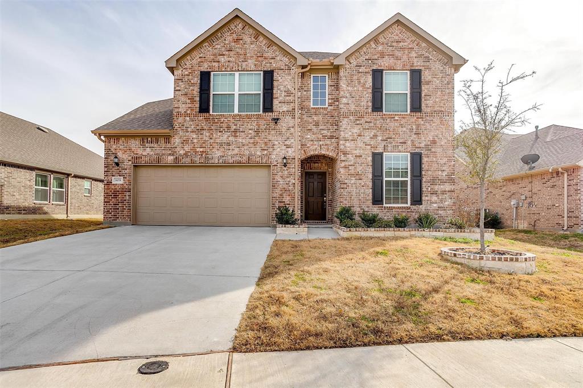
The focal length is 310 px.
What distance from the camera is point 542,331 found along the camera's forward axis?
3.30 metres

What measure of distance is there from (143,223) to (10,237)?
145 inches

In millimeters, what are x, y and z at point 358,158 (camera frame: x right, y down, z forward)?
(2411, -1272, 11086)

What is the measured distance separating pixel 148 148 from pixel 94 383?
10284 mm

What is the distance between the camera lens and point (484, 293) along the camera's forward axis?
4.36 meters

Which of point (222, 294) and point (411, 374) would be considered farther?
point (222, 294)

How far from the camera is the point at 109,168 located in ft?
37.6

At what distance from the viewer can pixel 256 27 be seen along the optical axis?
37.0ft

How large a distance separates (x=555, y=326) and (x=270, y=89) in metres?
10.1

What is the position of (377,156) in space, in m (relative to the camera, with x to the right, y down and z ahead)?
(3.08, -1.33, 11.09)

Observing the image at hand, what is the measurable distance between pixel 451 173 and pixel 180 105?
33.3 ft

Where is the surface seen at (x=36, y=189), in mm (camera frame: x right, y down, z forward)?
(-13375, -253, 16250)

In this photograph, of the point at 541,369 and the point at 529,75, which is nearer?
the point at 541,369

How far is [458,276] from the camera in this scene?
5.11 m

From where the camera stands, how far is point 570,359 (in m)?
2.81

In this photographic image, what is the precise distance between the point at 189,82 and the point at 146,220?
5.34 meters

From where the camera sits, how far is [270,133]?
11242 millimetres

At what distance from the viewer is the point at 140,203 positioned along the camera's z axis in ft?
37.9

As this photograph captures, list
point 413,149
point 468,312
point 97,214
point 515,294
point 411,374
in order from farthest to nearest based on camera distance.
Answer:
1. point 97,214
2. point 413,149
3. point 515,294
4. point 468,312
5. point 411,374

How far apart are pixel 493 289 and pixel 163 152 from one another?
10672 mm

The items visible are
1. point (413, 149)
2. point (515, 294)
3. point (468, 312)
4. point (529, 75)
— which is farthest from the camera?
point (413, 149)

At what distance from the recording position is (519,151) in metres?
16.4

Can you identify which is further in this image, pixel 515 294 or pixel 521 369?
pixel 515 294
